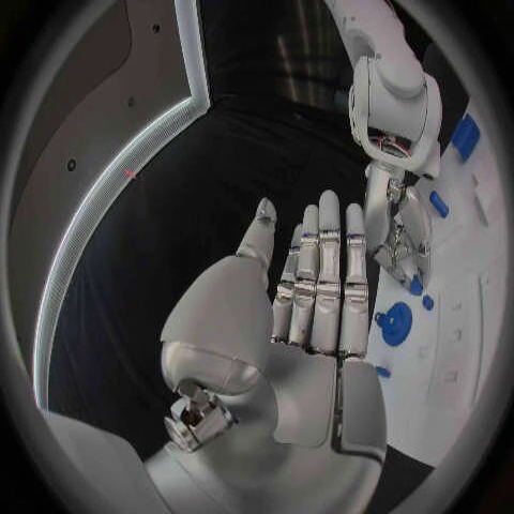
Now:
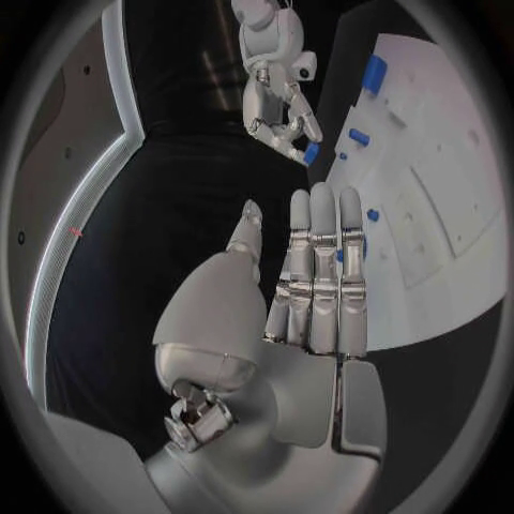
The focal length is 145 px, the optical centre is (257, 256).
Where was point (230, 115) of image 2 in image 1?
[298, 107]
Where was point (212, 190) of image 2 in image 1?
[268, 179]
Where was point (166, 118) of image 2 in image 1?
[233, 93]
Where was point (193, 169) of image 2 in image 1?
[252, 152]
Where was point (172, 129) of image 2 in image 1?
[238, 105]
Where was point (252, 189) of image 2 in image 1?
[308, 192]
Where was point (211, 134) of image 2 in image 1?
[276, 121]
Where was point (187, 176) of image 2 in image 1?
[246, 157]
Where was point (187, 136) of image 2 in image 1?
[252, 116]
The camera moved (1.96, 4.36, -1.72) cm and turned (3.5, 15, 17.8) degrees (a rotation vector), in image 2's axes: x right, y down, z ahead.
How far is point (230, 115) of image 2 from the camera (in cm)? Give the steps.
Match in image 1: (298, 107)
Lens distortion: too large to triangulate
Depth: about 112.0 cm
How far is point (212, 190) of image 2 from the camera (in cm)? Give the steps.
Match in image 1: (268, 179)
Lens distortion: too large to triangulate
Depth: about 97.5 cm
